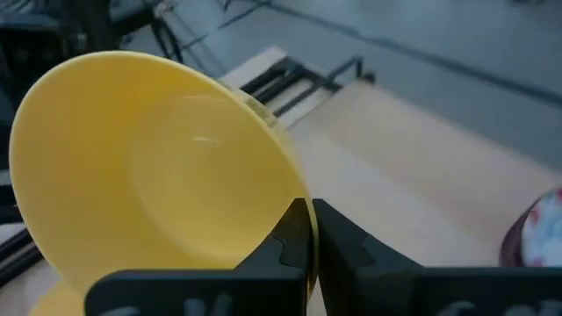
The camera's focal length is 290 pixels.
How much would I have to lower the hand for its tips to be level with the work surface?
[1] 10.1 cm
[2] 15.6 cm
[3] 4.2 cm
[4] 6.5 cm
[2] 15.6 cm
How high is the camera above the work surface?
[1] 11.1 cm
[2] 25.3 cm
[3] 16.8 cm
[2] 25.3 cm
